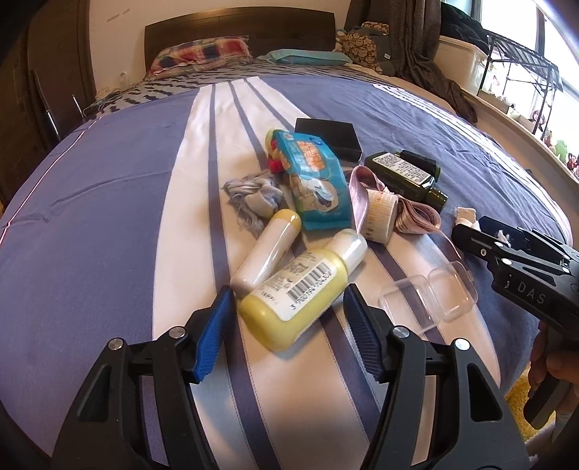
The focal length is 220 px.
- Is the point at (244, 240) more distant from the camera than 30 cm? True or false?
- False.
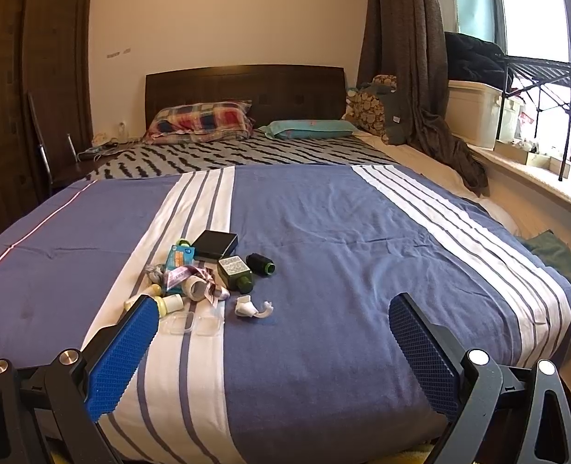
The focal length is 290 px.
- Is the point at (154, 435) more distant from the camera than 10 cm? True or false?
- True.
